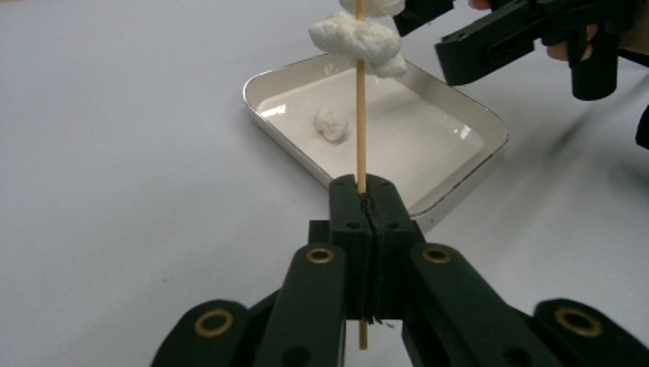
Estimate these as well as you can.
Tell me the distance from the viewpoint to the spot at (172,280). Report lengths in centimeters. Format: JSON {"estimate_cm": 15}
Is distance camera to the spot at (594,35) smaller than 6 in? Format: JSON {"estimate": false}
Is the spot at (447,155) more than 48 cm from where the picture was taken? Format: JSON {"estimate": false}
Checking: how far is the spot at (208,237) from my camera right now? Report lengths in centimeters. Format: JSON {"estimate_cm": 16}
